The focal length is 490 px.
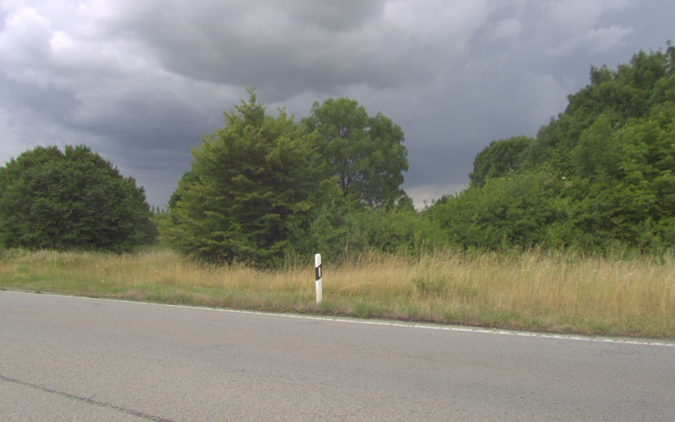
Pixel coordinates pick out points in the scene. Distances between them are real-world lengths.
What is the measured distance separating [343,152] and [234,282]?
12.5 metres

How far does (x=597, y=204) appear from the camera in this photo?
1936 cm

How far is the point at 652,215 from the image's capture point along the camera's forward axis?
1969 centimetres

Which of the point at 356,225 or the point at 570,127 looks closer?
the point at 356,225

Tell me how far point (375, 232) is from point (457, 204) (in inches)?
162

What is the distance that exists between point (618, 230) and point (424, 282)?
38.4 ft

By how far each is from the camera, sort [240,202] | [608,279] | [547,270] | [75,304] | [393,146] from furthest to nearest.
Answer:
1. [393,146]
2. [240,202]
3. [547,270]
4. [608,279]
5. [75,304]

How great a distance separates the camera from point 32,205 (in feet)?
92.8

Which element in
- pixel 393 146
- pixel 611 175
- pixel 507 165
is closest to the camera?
pixel 611 175

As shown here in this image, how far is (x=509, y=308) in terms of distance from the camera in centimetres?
986

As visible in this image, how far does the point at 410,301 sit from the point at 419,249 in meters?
6.19

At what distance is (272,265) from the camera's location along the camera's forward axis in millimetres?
17238

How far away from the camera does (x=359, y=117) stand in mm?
25004

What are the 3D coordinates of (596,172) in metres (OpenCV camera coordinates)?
(10.89, -1.56, 21.79)

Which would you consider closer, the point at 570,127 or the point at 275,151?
the point at 275,151

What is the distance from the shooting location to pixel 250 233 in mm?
18547

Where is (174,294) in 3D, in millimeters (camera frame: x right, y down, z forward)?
(-3643, 1809, 10732)

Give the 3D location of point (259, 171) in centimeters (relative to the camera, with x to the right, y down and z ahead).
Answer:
(-300, -146, 1849)

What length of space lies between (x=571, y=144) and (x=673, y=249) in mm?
11095

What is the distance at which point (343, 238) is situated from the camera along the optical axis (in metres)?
17.0

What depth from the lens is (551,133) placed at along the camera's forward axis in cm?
3214

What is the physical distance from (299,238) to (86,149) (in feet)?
99.8

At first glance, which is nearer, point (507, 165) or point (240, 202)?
point (240, 202)
